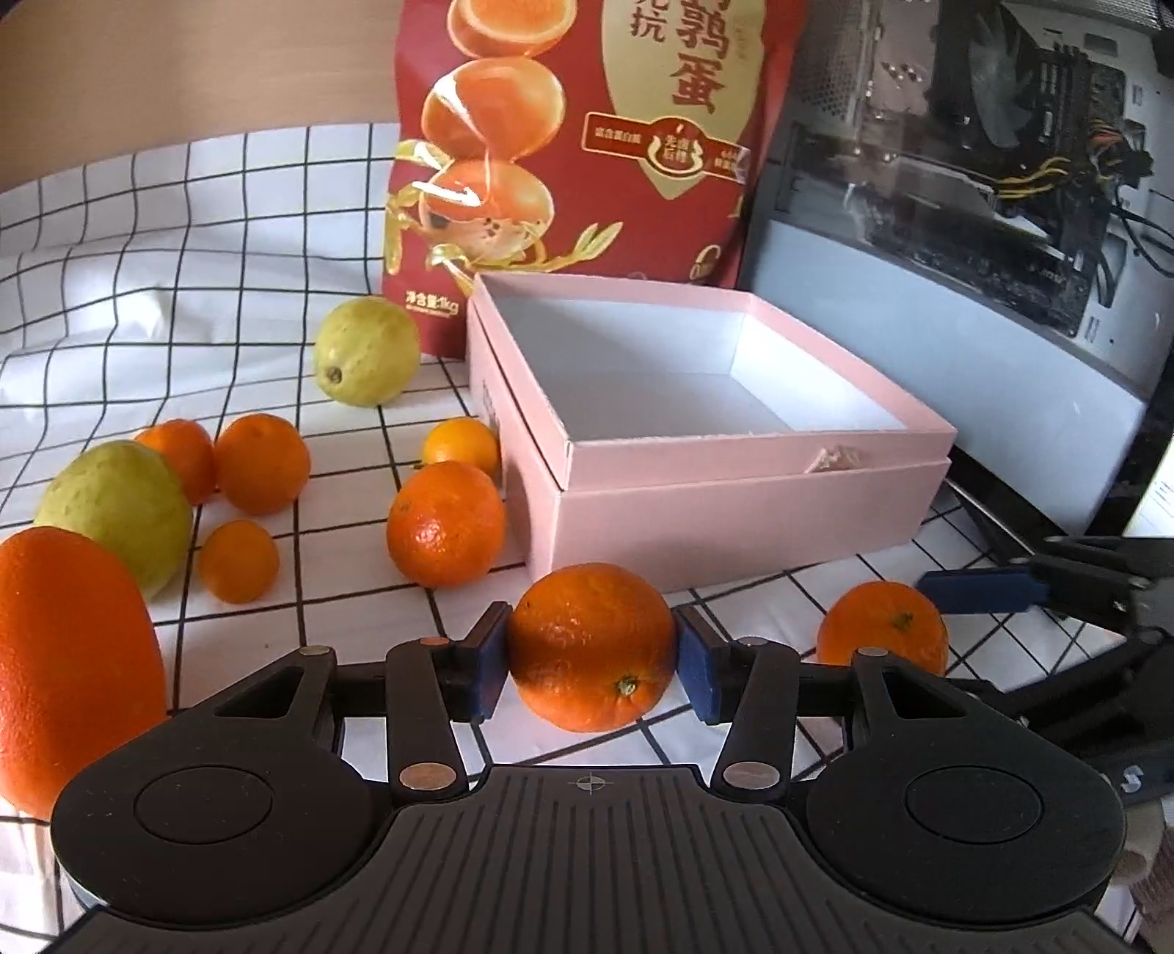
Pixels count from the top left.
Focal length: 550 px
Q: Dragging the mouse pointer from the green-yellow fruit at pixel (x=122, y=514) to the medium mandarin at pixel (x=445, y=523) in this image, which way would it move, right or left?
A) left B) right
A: B) right
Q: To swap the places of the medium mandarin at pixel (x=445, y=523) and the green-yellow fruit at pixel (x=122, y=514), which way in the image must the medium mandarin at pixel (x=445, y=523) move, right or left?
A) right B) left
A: B) left
